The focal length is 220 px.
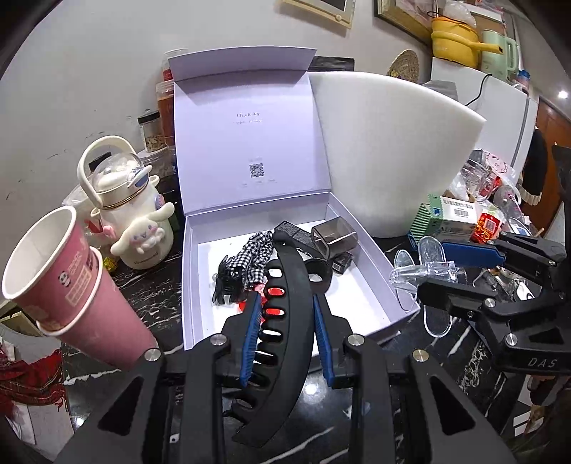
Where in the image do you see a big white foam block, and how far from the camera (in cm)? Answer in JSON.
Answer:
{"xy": [393, 150], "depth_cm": 25.4}

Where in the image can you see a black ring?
[318,275]

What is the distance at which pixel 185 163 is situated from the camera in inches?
10.74

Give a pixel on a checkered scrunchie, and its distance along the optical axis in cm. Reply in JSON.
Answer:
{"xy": [253, 253], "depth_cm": 26.9}

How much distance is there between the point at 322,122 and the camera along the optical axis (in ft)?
1.011

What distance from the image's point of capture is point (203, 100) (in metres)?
0.263

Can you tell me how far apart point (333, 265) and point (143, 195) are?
261 millimetres

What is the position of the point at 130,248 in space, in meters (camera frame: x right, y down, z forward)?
(-0.192, 0.009, 0.226)

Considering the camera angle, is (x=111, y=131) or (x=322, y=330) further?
(x=111, y=131)

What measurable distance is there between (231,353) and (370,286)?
0.767 ft

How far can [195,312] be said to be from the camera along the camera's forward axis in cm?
21.5

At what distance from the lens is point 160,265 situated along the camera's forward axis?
293 mm

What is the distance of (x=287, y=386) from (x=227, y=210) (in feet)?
0.839

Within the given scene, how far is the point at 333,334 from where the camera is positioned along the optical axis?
8.4 centimetres

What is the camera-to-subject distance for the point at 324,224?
0.273m

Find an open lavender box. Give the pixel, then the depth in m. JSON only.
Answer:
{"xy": [200, 286], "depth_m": 0.266}

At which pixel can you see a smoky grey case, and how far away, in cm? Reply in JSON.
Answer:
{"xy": [334, 237], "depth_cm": 25.8}

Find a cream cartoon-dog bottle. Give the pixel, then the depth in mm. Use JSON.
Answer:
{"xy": [132, 214], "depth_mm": 217}

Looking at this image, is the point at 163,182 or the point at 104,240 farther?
the point at 163,182

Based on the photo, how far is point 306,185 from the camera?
1.050 feet

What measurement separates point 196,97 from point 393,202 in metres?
0.340

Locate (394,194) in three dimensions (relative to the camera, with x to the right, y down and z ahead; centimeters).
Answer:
(16.4, -7.0, 29.2)

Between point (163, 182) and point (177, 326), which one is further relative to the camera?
point (163, 182)
